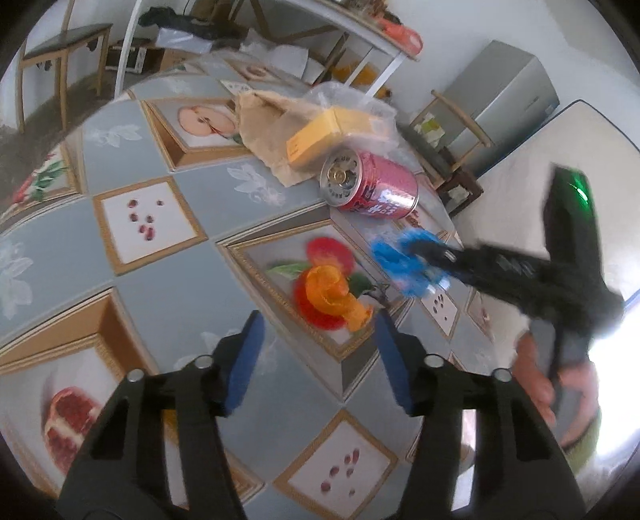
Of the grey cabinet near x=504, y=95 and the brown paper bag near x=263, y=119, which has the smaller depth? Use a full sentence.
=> Comparing how far the grey cabinet near x=504, y=95 and the brown paper bag near x=263, y=119 are from the camera, the nearer is the brown paper bag.
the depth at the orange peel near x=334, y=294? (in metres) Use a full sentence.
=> The range from the camera to the orange peel near x=334, y=294 is 0.169 metres.
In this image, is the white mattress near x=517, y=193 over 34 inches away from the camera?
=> yes
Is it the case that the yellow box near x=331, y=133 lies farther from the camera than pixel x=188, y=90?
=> no
